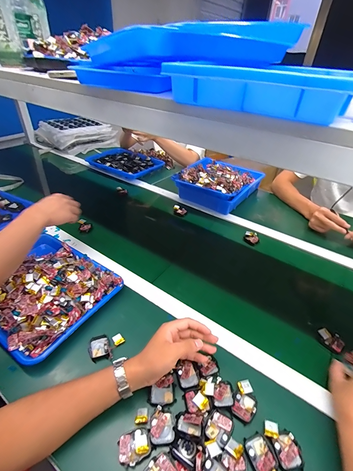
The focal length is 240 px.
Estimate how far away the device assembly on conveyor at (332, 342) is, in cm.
51.1
